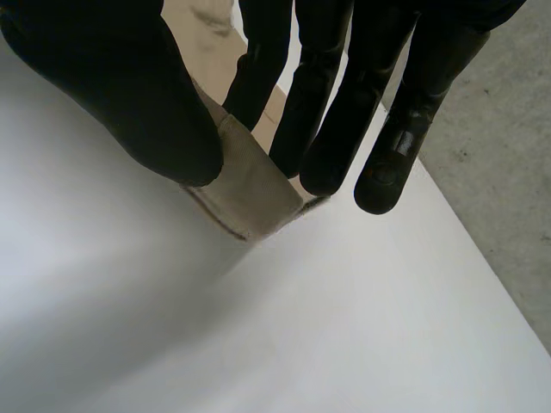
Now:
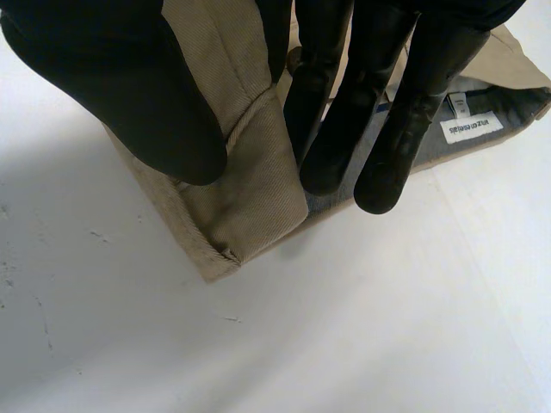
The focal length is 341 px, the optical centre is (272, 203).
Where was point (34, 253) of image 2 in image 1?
out of view
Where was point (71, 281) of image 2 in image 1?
out of view
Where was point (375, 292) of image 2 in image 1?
out of view
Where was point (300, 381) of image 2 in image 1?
out of view
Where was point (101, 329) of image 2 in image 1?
out of view
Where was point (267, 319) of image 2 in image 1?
out of view
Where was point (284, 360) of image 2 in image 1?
out of view
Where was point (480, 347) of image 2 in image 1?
out of view
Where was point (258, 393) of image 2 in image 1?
out of view
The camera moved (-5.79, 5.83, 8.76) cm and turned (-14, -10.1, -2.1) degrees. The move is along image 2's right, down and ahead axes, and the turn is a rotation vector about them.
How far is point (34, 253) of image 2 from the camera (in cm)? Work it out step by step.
Match in image 1: out of view, so can't triangulate
Estimated depth ≈ 11.8 cm
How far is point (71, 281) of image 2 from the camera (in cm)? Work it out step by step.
Match in image 1: out of view, so can't triangulate
Estimated depth ≈ 12.0 cm
